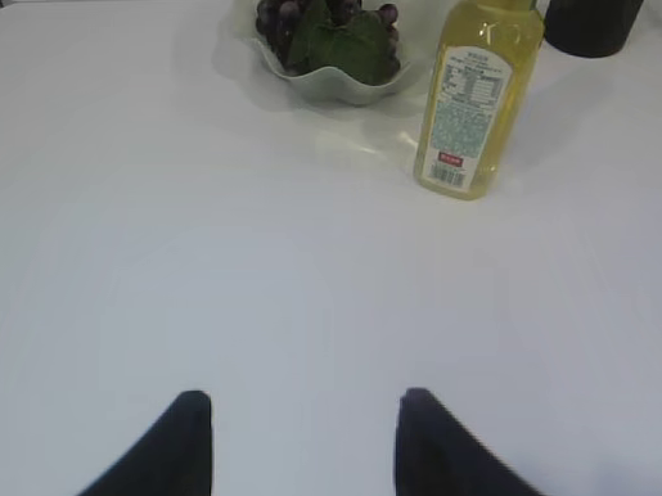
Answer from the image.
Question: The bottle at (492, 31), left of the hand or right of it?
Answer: Right

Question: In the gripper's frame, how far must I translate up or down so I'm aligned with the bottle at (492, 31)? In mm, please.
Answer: Up: 68 millimetres

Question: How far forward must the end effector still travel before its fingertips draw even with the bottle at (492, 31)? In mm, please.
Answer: 273 millimetres

